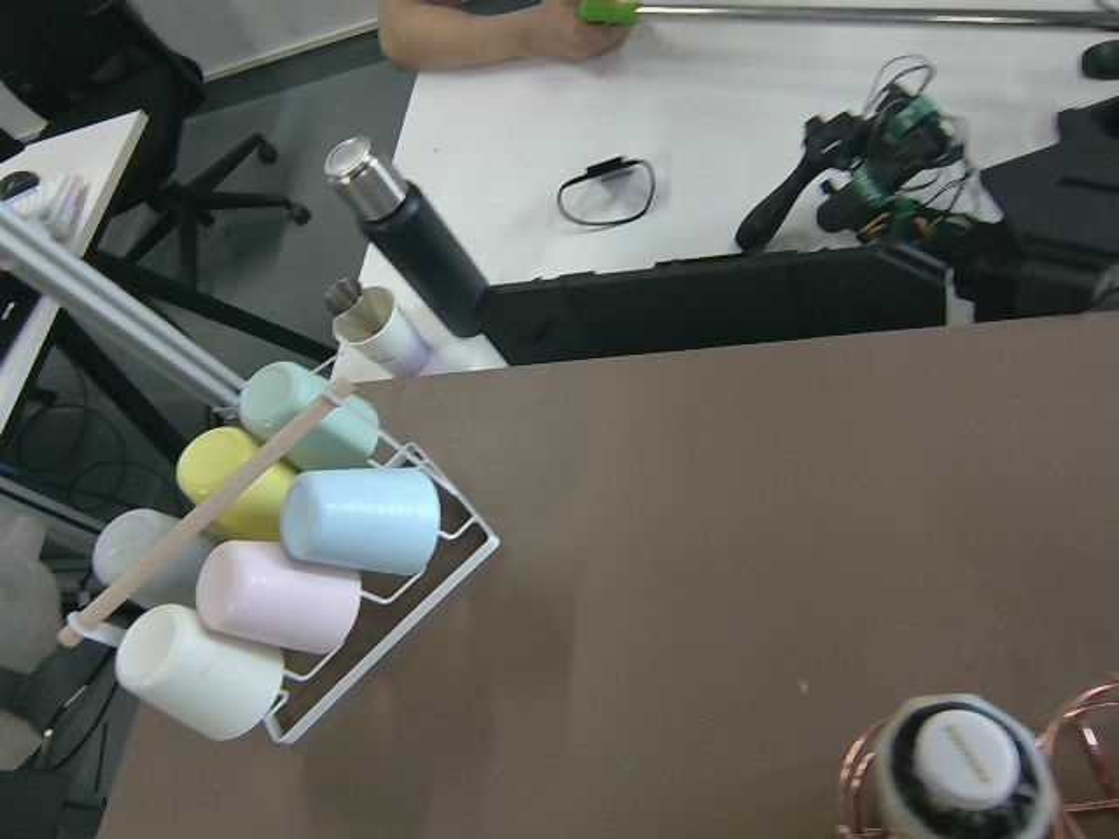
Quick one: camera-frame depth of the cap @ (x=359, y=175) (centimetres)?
72.4 centimetres
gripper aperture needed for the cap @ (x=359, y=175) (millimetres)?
51 millimetres
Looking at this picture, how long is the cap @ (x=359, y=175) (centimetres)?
7.4 centimetres
